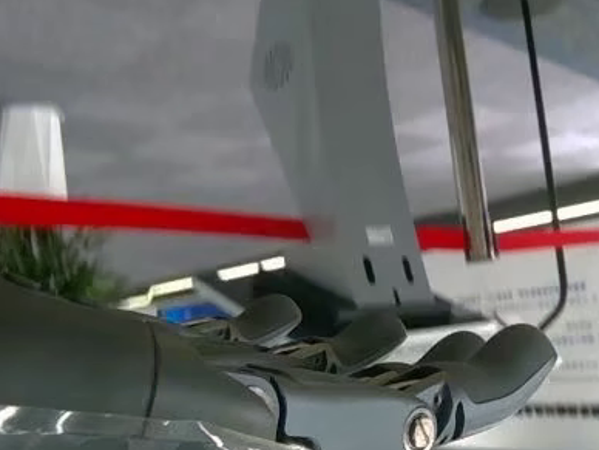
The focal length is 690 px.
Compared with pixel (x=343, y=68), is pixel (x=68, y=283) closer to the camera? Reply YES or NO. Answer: NO
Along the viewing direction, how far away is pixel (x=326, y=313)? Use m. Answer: 1.1
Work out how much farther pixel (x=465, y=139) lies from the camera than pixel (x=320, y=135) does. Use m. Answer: 0.3
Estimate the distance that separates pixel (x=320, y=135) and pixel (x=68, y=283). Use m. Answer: 1.8
